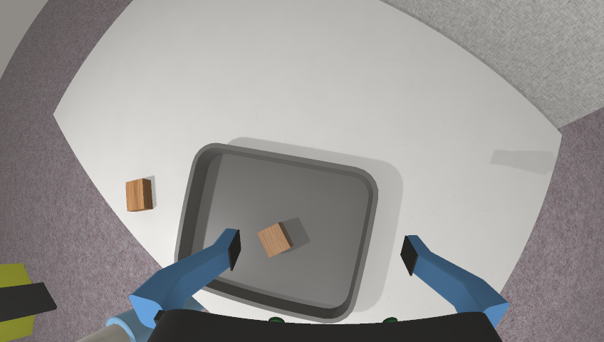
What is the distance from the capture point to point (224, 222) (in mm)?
388

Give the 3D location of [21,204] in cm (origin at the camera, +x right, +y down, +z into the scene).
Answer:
(-229.0, 27.1, 122.0)

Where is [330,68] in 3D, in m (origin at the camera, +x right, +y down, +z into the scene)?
(0.047, -0.172, 0.414)

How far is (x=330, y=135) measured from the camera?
39.5 cm

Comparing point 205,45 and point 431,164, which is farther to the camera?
point 205,45

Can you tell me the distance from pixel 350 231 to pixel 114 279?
1.330 m

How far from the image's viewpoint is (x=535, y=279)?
80.8cm

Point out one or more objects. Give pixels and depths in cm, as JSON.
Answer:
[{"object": "tray", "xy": [309, 215], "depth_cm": 37.6}, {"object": "block", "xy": [275, 239], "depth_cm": 34.5}]

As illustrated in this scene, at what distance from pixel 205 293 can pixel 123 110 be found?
40.6 cm

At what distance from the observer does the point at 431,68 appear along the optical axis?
0.396 m

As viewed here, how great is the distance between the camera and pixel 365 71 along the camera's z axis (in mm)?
407

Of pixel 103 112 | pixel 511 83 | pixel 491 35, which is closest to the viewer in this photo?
pixel 491 35

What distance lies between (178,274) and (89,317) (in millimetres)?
1738

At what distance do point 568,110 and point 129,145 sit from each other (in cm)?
89.9

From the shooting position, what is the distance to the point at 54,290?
106.5 centimetres

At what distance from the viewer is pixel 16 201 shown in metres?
1.237

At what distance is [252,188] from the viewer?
39.2 cm

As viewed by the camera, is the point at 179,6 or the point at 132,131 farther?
the point at 179,6
